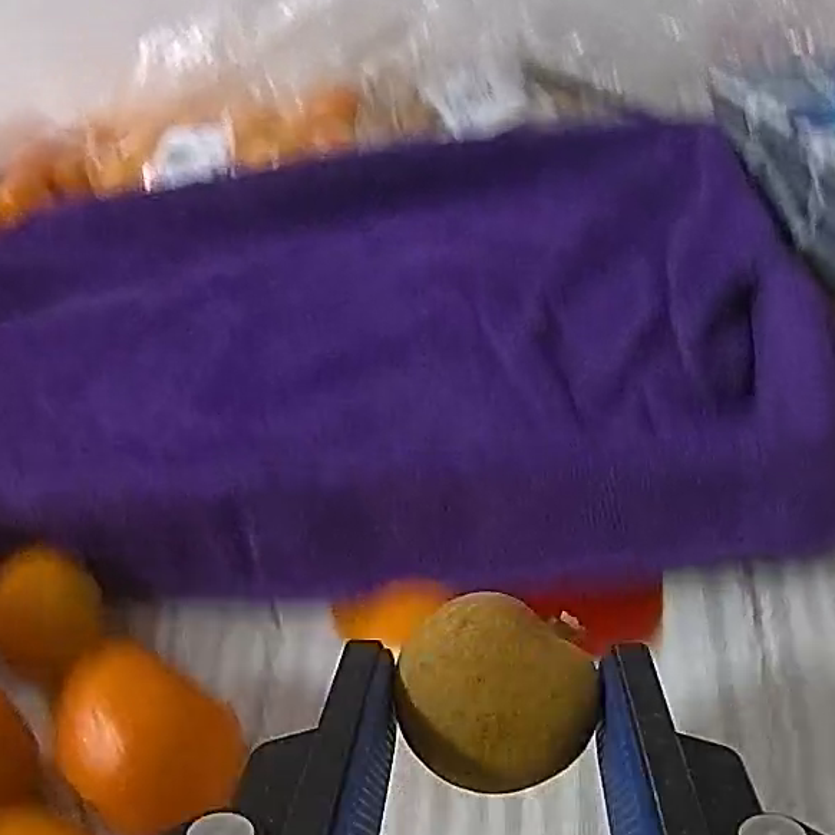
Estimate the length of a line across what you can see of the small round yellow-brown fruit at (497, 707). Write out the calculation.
Physical span ≈ 2.7 cm
Opposite edges: (497, 594), (497, 794)
Apparent span = 794 - 594 = 200 px
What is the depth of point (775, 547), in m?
0.204
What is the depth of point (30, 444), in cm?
29.1
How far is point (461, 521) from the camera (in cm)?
20.8
